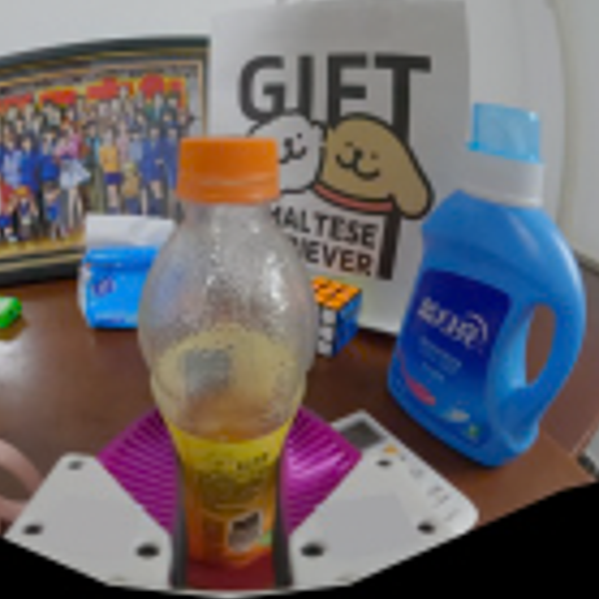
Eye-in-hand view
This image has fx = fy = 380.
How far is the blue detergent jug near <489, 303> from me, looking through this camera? roughly 21.8 centimetres
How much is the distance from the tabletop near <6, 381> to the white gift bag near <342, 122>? roughly 41.6 centimetres
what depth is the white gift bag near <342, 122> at roughly 33.9 centimetres
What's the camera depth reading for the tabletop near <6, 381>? roughly 27.3 centimetres
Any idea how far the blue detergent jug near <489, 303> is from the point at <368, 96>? roughly 22.0 centimetres
